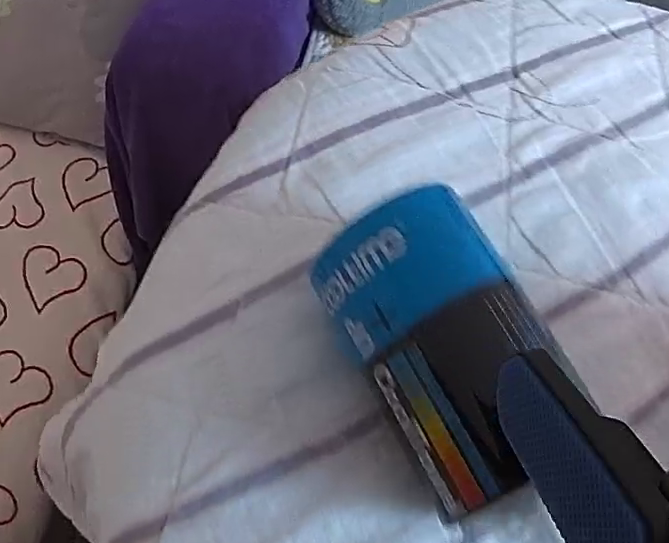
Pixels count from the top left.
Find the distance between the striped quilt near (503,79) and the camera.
329 millimeters

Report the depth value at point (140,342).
247 millimeters

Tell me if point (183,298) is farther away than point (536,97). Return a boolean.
false

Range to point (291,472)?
219 millimeters

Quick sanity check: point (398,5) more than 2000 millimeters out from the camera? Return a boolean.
false

